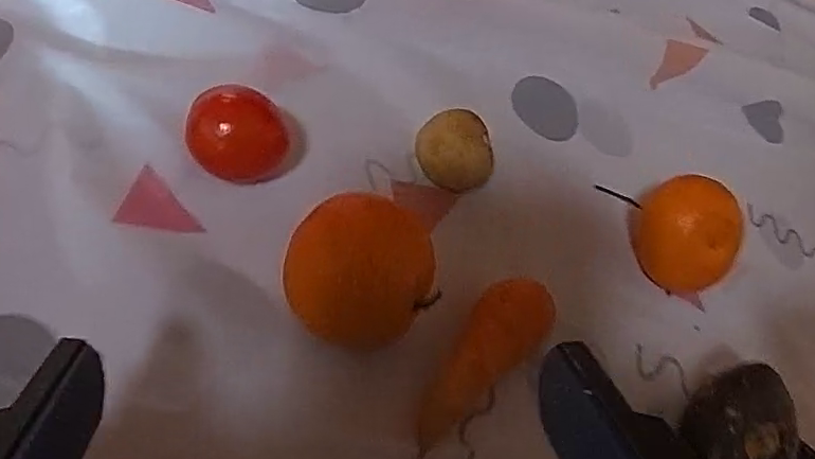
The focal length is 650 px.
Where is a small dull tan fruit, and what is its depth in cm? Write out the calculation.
Location: (451, 147)
Endpoints: (444, 110), (464, 190)
Size in pixels = sqrt((464 - 444)^2 + (190 - 110)^2) = 82 px
Physical size ≈ 2.6 cm
Depth = focal length * physical size / size in pixels = 650 * 2.6 / 82 = 20.6 cm
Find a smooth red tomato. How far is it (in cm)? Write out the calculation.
Location: (233, 128)
Endpoints: (185, 133), (288, 133)
Size in pixels = 288 - 185 = 103 px
Physical size ≈ 3.0 cm
Depth = focal length * physical size / size in pixels = 650 * 3.0 / 103 = 18.9 cm
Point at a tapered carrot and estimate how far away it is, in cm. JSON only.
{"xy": [510, 324], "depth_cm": 16.3}
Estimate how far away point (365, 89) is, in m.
0.232
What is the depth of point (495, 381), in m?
0.167
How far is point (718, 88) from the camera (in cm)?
26.7
